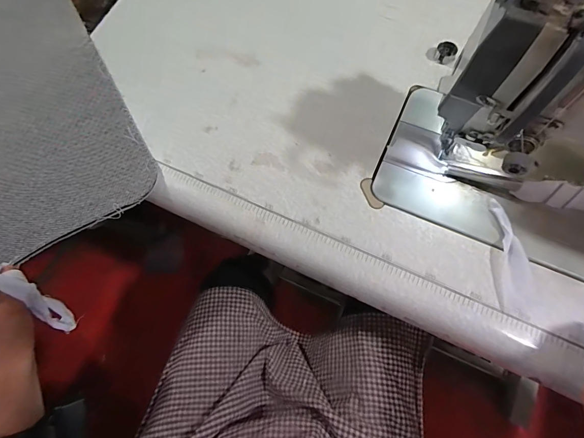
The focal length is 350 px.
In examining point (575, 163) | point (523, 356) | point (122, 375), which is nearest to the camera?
point (523, 356)

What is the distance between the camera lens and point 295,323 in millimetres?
1088

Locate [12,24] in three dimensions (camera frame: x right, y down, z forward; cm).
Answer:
(-51.4, -35.8, 61.4)

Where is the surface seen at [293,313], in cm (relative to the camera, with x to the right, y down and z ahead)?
(0.1, 29.3, 109.1)

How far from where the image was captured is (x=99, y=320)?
1.111m

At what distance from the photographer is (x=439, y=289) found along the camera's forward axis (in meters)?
0.400

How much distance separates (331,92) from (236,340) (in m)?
0.388

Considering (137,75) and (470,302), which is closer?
(470,302)

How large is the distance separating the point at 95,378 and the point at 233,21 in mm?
1120

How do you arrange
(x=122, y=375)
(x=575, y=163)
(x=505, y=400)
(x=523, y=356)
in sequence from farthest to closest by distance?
(x=122, y=375)
(x=505, y=400)
(x=575, y=163)
(x=523, y=356)

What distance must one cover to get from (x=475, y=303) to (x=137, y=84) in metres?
0.512

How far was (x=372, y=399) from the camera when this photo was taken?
491 mm

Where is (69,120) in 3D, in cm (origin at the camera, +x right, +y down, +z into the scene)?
(-29.4, -13.1, 44.7)

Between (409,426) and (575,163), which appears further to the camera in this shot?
(409,426)

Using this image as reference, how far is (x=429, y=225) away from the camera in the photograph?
42.1 cm

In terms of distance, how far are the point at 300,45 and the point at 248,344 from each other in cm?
45.2

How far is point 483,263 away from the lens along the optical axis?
0.408 meters

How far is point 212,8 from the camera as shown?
550mm

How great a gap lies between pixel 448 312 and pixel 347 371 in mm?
200

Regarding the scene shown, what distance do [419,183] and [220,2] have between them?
41.9 cm

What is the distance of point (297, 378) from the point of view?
21.19 inches

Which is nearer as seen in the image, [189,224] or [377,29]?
[377,29]

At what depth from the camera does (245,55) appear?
0.505m
